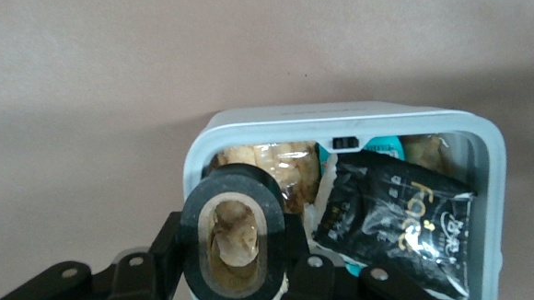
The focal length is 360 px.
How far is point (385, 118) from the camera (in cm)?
15.7
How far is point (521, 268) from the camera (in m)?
0.299
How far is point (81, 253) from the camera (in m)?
0.279
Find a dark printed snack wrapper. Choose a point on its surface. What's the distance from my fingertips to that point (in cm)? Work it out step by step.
Where the fingertips would meet: at (234, 248), depth ≈ 16.4 cm
Dark printed snack wrapper: at (394, 211), depth ≈ 17.1 cm
Ahead = object depth - fingertip depth = 17.1 - 16.4 = 0.7 cm
Right of the fingertips ≈ 7.7 cm
Down from the fingertips ≈ -1.5 cm
Distance = √(ahead² + right² + down²) = √(0.7² + 7.7² + (-1.5)²) = 7.9 cm
